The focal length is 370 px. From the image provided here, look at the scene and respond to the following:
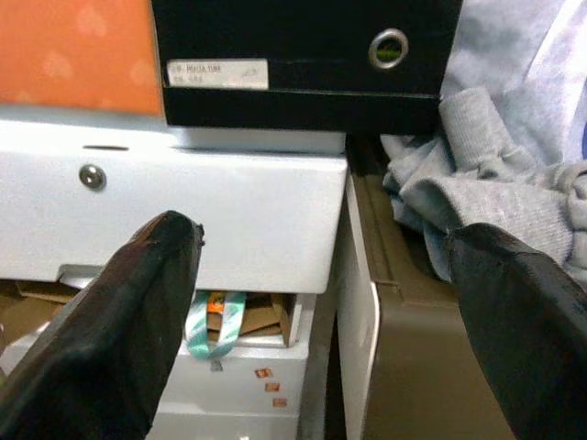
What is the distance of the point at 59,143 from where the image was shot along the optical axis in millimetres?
294

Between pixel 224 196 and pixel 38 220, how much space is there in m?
0.172

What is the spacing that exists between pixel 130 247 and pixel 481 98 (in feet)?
0.747

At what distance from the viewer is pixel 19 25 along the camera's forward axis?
0.250 m

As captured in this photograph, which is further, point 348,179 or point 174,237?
point 348,179

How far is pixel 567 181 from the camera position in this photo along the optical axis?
0.163 metres

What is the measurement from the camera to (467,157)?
0.221 meters

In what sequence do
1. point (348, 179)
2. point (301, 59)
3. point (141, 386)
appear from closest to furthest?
point (141, 386) → point (301, 59) → point (348, 179)

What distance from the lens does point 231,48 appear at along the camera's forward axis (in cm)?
23.5

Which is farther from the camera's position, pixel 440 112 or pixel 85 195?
pixel 85 195

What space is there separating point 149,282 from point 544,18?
1.004ft

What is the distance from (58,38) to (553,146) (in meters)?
0.343

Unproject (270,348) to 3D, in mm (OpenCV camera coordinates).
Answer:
(-32, 162, 452)

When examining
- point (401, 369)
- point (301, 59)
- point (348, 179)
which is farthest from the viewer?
point (348, 179)

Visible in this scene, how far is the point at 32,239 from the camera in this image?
33.9 cm

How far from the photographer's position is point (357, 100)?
0.826 ft

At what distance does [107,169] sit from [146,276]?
26.5cm

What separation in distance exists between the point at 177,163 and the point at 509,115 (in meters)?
0.243

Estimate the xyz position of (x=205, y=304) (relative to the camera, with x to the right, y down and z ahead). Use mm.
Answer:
(-100, 98, 410)

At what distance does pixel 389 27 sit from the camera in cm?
22.5

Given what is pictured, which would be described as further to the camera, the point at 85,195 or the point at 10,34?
the point at 85,195

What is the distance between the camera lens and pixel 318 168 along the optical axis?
291mm

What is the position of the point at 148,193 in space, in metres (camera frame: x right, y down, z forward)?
(-0.123, -0.018, 0.307)
